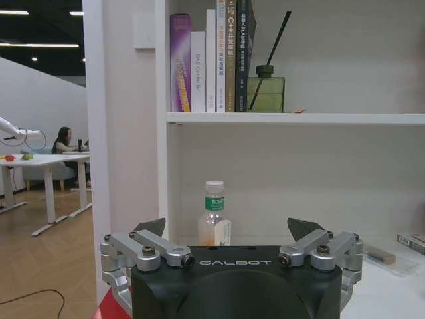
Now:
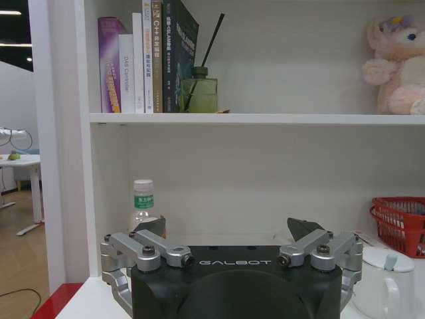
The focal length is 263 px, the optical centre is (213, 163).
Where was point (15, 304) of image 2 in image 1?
[39, 304]
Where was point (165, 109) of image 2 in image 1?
[237, 108]
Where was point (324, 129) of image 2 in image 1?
[380, 130]
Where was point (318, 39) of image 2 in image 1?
[376, 38]
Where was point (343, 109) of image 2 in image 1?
[400, 110]
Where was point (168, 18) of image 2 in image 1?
[243, 15]
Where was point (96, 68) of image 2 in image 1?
[168, 66]
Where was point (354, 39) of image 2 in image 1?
[414, 38]
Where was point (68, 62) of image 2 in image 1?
[121, 61]
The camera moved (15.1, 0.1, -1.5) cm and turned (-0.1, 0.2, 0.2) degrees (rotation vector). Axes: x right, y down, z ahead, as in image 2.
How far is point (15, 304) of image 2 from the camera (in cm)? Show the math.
Match in image 1: (39, 304)
Lens distortion: small
With the camera's turn undone = (39, 304) rotated by (0.1, -0.2, -0.2) degrees = (38, 304)
Shift in x = 38 - 15 = 23 px
Pixels from centre = 38 - 213 = -175 px
Depth = (focal length * move right - pixels from centre * move ahead) / shift = (263 * 15.1 - (-175) * (-1.5)) / 23 = (3971.3 - 262.5) / 23 = 3708.8 / 23 = 161.3 cm
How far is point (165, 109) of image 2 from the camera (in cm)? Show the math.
Match in image 1: (237, 108)
Lens distortion: small
With the camera's turn undone = (237, 108) rotated by (0.1, -0.2, -0.2) degrees = (236, 107)
Shift in x = 236 - 165 = 71 px
Pixels from centre = 236 - 213 = 23 px
Depth = (focal length * move right - pixels from centre * move ahead) / shift = (263 * 15.1 - 23 * (-1.5)) / 71 = (3971.3 - (-34.5)) / 71 = 4005.8 / 71 = 56.4 cm
